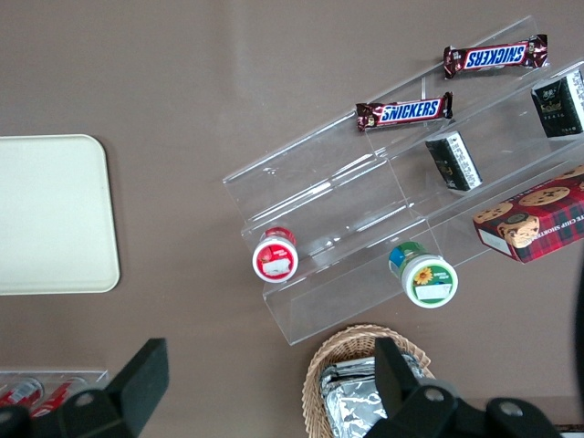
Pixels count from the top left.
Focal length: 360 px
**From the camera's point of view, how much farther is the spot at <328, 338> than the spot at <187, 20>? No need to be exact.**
About 0.08 m

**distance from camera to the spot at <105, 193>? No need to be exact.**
About 0.57 m

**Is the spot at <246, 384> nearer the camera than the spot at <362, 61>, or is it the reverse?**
The spot at <362, 61>

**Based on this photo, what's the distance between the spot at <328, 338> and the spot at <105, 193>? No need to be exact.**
About 0.43 m

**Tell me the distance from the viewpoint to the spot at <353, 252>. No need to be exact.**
About 0.56 m

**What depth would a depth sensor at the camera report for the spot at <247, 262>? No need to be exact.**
About 0.59 m

